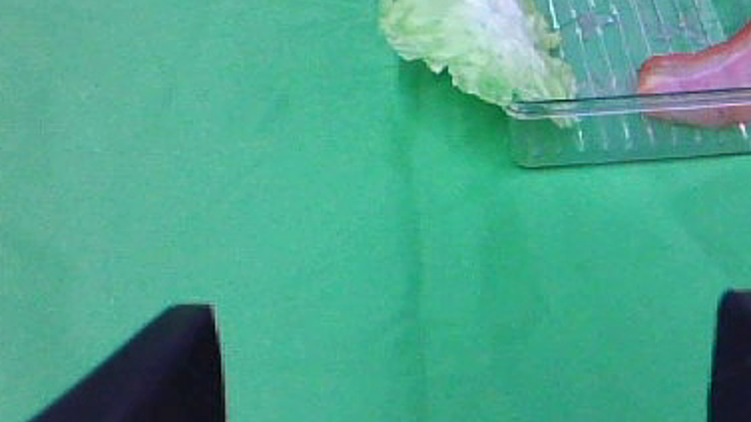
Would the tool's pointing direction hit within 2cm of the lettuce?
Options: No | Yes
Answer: No
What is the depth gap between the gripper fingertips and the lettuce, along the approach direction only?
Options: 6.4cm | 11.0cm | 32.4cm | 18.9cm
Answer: 32.4cm
